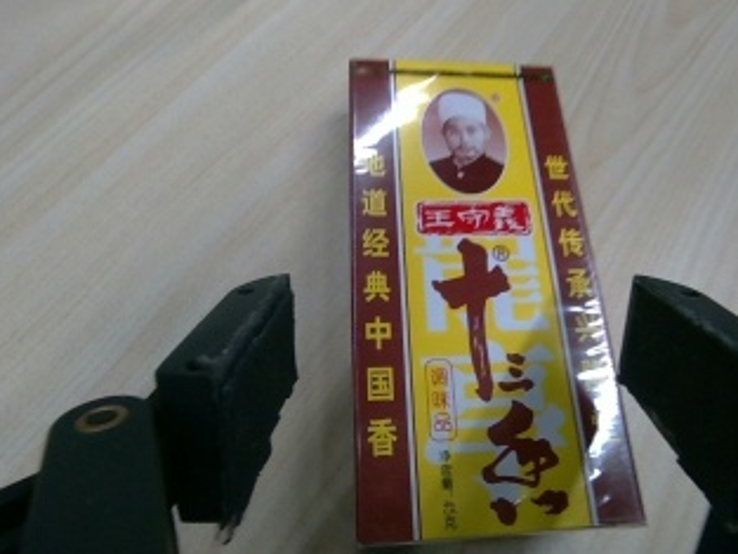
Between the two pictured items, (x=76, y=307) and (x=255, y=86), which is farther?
(x=255, y=86)

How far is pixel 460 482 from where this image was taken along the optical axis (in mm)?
104

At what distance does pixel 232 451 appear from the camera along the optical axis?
69mm

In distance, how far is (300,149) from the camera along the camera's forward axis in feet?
0.525

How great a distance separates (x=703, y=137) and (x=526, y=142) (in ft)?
0.279

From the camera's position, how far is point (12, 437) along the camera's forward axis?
126mm

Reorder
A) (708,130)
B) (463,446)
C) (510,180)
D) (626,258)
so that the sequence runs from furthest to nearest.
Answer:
(708,130), (626,258), (510,180), (463,446)

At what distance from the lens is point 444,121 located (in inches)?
5.37

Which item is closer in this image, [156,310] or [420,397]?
[420,397]

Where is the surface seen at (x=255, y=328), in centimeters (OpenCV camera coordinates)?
(-1.7, 0.8, 7.8)

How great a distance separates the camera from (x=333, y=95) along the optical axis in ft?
0.553

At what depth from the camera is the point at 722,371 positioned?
6.9 centimetres

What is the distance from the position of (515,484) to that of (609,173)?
0.109 metres

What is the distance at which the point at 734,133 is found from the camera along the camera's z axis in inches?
6.78

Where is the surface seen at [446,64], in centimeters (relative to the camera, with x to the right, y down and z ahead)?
(2.2, -6.0, 14.4)

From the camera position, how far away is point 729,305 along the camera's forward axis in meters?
0.147

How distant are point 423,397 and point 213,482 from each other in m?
0.053

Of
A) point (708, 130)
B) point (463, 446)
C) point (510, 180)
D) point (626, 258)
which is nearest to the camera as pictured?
point (463, 446)

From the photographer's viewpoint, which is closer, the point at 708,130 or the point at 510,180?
the point at 510,180

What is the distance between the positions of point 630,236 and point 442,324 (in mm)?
80

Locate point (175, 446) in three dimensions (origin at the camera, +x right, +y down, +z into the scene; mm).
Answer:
(-24, 22, 67)

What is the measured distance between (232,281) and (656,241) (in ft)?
0.422

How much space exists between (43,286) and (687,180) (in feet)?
0.644
